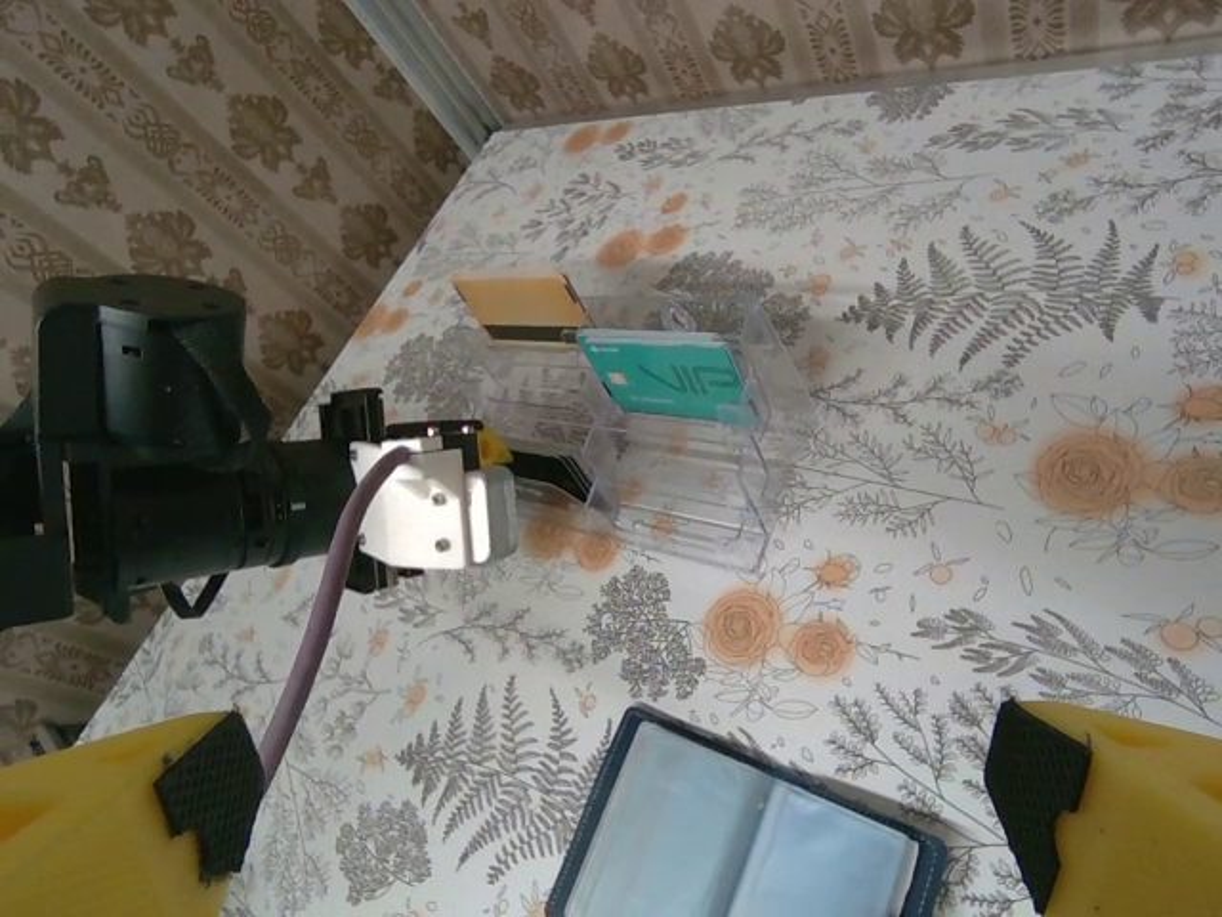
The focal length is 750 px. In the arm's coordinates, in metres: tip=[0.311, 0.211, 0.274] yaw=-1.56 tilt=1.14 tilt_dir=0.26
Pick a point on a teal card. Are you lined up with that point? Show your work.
Teal card: at (673, 373)
Where the gripper would land if lowered straight down: (954, 913)
Gap right in the picture ~ -0.060 m
Gap up in the picture ~ 0.231 m
Picture right, in the arm's axes = (cos(yaw), sin(yaw)) = (cos(-1.56), sin(-1.56)) = (0.011, -1.000)
Picture up, in the arm's axes = (-sin(yaw), cos(yaw)) = (1.000, 0.011)
Move = gap right * picture right + gap up * picture up = -0.060 * (0.011, -1.000) + 0.231 * (1.000, 0.011) = (0.230, 0.063) m
Goal = tip + move = (0.311, 0.211) + (0.230, 0.063) = (0.541, 0.274) m
Distance to move = sqrt(0.230**2 + 0.063**2) = 0.238 m
Lined up (within 0.02 m)? 0.238 >= 0.02, so no
